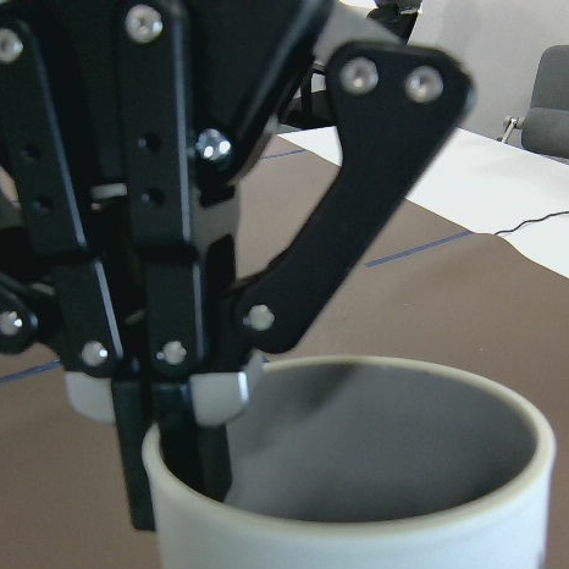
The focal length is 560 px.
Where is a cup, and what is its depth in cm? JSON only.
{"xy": [387, 470], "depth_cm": 15.7}
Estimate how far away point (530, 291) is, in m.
0.660
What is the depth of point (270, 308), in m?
0.112
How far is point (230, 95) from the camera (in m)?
0.103
